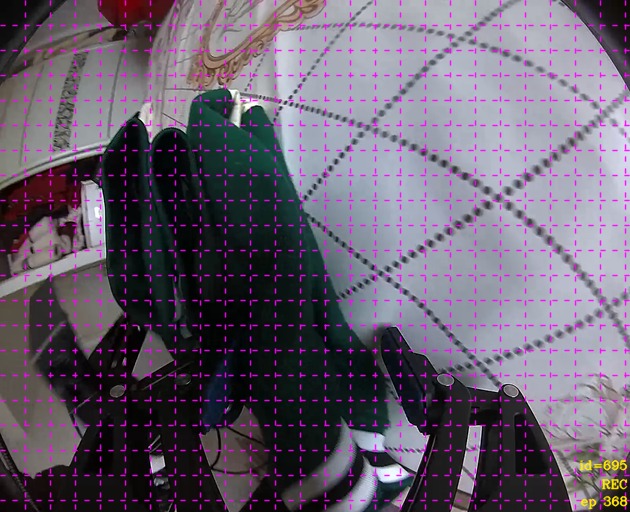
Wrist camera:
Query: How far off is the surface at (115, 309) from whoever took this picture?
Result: 0.250 m
